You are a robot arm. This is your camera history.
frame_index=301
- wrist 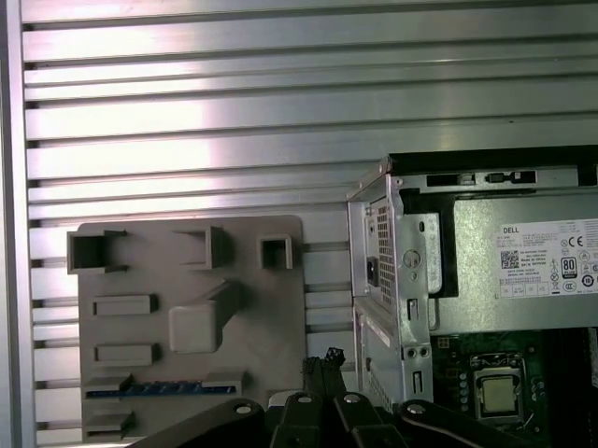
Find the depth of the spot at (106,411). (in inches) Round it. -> About 14 inches
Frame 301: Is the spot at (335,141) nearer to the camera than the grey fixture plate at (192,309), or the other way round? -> The grey fixture plate at (192,309)
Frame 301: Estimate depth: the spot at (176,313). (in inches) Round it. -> About 9 inches
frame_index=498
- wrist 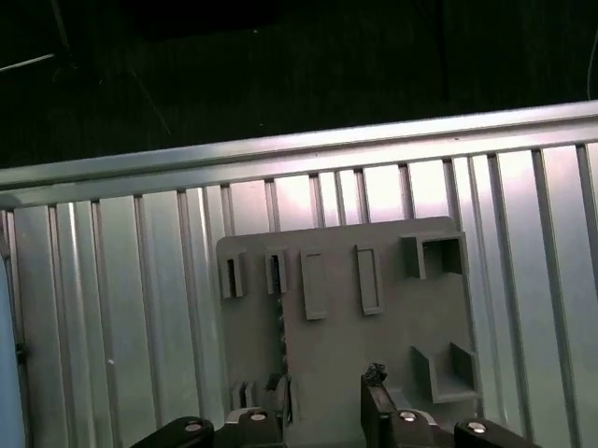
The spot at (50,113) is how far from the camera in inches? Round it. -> About 45 inches
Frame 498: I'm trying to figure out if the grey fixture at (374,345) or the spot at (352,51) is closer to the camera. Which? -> The grey fixture at (374,345)
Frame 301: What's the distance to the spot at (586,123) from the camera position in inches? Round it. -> About 15 inches
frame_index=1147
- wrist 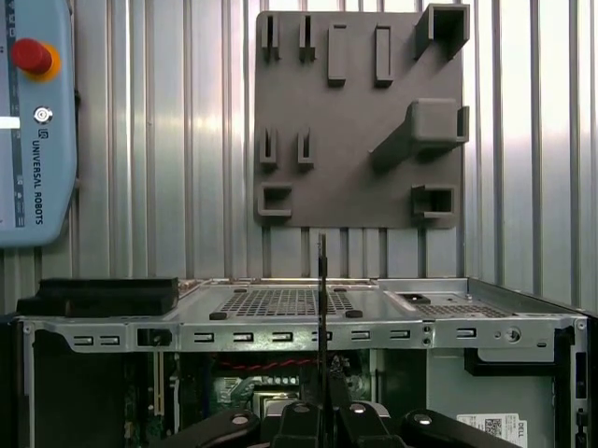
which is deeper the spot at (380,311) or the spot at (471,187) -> The spot at (471,187)
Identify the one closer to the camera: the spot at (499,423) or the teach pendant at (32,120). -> The spot at (499,423)
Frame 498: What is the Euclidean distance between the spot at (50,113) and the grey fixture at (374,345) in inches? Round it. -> About 50 inches
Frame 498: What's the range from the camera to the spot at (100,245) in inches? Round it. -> About 13 inches
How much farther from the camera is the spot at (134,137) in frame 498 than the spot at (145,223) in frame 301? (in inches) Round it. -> 31 inches
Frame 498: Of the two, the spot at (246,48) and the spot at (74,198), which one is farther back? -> The spot at (246,48)
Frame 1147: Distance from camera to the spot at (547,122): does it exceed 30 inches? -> No
